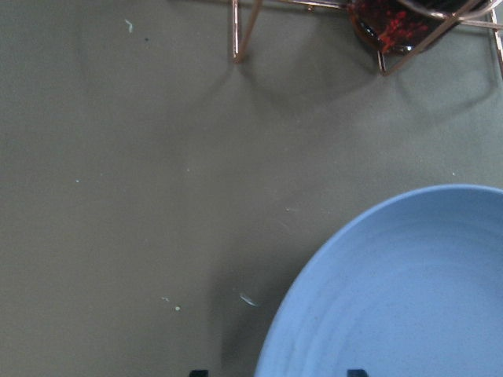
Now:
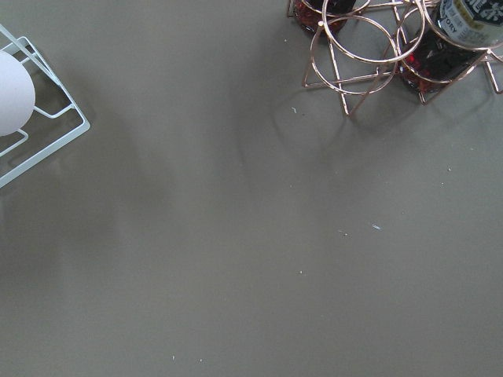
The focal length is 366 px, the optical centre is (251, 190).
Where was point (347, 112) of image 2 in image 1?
[235, 54]
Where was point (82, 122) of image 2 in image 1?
out of view
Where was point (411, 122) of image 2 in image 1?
[355, 103]
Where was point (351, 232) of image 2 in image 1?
[192, 304]
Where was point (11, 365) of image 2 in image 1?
out of view
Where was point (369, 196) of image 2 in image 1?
[247, 232]
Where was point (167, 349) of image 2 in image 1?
out of view
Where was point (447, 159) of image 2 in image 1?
[409, 184]
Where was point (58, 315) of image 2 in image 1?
out of view
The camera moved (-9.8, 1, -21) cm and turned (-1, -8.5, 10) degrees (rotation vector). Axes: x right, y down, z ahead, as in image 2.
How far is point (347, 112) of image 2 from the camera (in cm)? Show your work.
In image 1: (235, 54)
Lens distortion: small
Corrected for the turn = (235, 54) rotated by (1, 8.5, -10) degrees = (265, 47)
Shift in x = 265 - 347 = -82 px
Pixels from centre = 265 - 251 = 14 px
Depth = (focal length · move right - pixels from centre · move ahead) / shift = (366 · (-9.8) - 14 · (-21)) / (-82) = (-3586.8 - (-294)) / (-82) = -3292.8 / (-82) = 40.2 cm
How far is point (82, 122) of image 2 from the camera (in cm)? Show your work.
In image 1: out of view, so can't triangulate
Depth ≈ 40.5 cm
